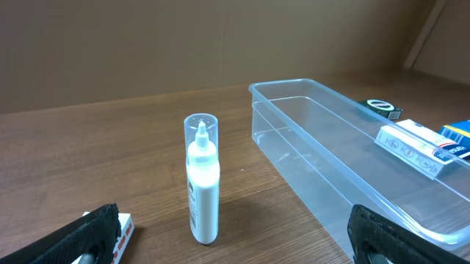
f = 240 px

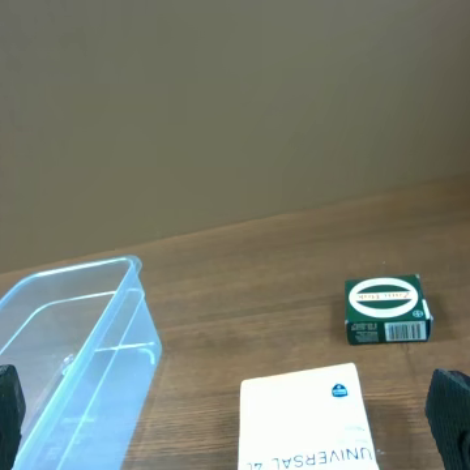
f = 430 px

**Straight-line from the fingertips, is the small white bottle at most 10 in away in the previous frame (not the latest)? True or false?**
True

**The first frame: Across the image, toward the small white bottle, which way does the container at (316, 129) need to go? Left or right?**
Left

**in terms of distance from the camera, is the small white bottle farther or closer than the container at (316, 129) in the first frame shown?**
Closer

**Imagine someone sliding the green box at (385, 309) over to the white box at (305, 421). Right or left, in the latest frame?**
Left

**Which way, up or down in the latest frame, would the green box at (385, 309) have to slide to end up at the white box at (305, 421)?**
Down

